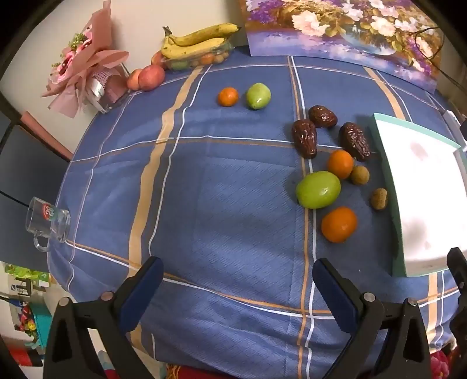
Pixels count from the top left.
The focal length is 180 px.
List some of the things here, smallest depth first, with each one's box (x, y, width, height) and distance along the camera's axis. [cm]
1. orange tangerine: [321, 206, 37, 37]; 14.8 cm
2. green jujube fruit: [296, 171, 45, 38]; 16.4 cm
3. orange tangerine: [327, 150, 27, 30]; 17.1 cm
4. dried red date: [339, 122, 31, 40]; 18.1 cm
5. dried red date: [292, 120, 25, 39]; 19.7 cm
6. dried red date: [309, 105, 29, 23]; 20.1 cm
7. green jujube fruit: [246, 83, 25, 27]; 23.1 cm
8. orange tangerine: [218, 87, 21, 20]; 25.0 cm
9. clear fruit bowl: [161, 40, 72, 31]; 31.9 cm
10. red apple: [138, 65, 27, 26]; 32.5 cm
11. green jujube fruit: [170, 61, 19, 10]; 34.4 cm
12. red apple: [127, 69, 15, 22]; 34.9 cm

